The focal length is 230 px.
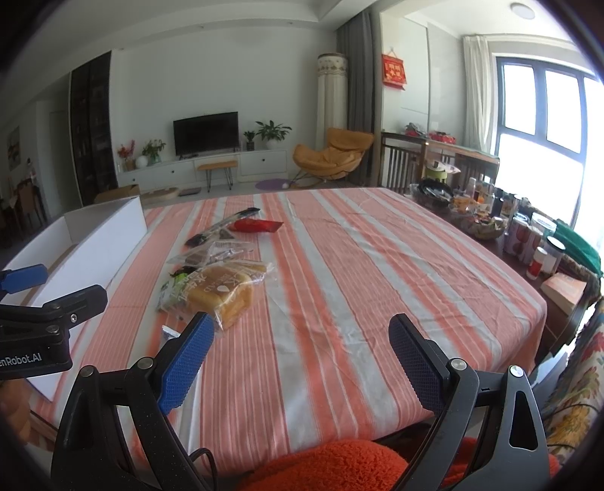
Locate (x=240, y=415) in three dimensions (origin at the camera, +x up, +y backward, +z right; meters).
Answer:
(-0.155, -0.174, -0.055)

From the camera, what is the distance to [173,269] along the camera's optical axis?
0.379 m

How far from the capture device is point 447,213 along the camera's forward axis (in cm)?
73.4

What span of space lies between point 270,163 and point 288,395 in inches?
114.26

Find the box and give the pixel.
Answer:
(94, 246)

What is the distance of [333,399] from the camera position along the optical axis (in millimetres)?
192

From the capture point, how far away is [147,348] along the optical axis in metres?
0.229

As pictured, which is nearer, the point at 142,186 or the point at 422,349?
the point at 422,349

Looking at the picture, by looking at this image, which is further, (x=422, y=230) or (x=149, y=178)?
(x=149, y=178)

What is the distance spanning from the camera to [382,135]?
221.1 cm

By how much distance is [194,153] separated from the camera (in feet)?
8.615

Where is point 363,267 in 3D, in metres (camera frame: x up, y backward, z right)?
(-0.030, -0.385, 0.110)

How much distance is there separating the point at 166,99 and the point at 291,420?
338.5cm

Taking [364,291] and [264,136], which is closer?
[364,291]

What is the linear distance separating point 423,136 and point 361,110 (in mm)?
785

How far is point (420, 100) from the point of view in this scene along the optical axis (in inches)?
83.13

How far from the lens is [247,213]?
569 mm

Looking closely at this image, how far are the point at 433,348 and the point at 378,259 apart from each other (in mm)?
346
